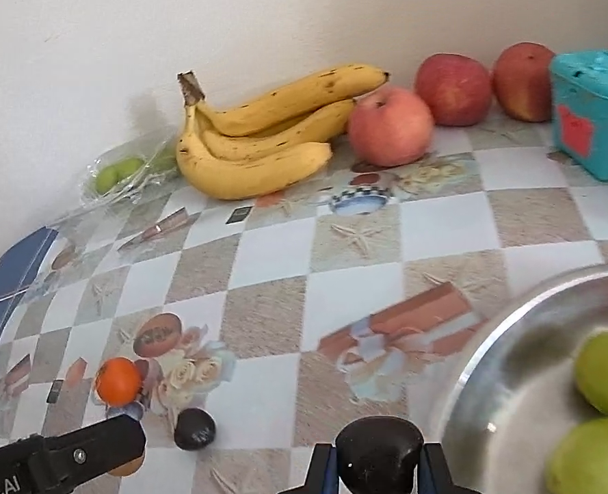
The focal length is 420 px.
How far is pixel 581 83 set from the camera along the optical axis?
23.4cm

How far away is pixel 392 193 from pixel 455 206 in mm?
54

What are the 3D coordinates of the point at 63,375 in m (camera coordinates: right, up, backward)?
(-0.235, -0.105, -0.343)

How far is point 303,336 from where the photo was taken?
0.858ft

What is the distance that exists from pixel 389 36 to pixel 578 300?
0.345 meters

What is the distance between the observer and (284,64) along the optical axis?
0.449 meters

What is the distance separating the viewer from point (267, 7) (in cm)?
40.8

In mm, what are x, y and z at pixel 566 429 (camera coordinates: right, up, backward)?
(127, -84, -160)

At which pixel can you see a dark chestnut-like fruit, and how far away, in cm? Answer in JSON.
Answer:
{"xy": [379, 458], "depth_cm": 10.2}

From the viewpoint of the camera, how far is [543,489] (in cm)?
14.5

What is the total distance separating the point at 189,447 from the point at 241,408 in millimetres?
41

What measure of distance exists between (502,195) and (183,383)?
0.873ft

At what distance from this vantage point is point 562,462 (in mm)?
130

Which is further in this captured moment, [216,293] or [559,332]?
[216,293]

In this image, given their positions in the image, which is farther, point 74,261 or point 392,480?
point 74,261

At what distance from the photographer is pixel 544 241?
0.243m

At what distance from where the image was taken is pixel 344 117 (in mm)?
388

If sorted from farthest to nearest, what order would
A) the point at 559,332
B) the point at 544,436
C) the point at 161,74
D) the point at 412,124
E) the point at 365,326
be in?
the point at 161,74 → the point at 412,124 → the point at 365,326 → the point at 559,332 → the point at 544,436
